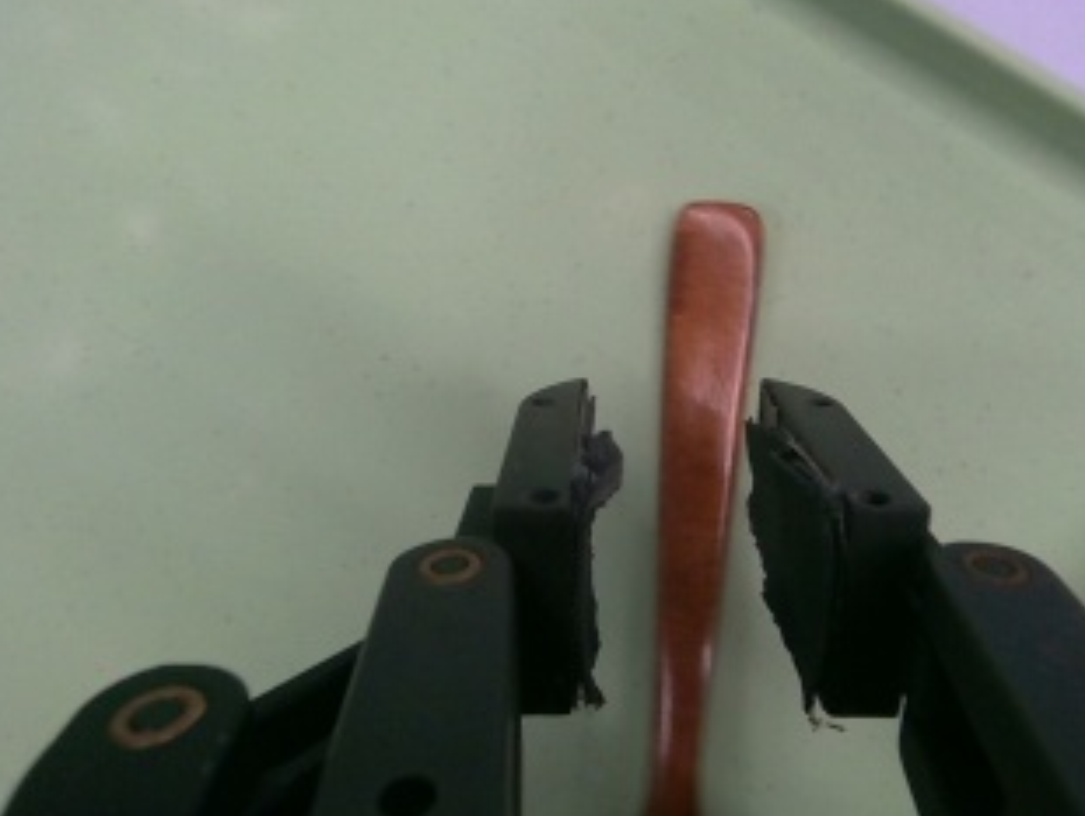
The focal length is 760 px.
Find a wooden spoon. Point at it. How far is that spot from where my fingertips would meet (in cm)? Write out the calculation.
Where the fingertips would meet: at (671, 446), depth ≈ 11.2 cm
Wooden spoon: at (705, 443), depth ≈ 13.8 cm
Ahead = object depth − fingertip depth = 13.8 − 11.2 = 2.6 cm
Right of the fingertips ≈ 0.8 cm
Down from the fingertips ≈ 0.1 cm
Straight-line distance = √(ahead² + right² + down²) = √(2.6² + 0.8² + 0.1²) = 2.7 cm
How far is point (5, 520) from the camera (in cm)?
15.6
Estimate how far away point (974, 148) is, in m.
0.134
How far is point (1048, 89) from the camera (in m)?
0.126
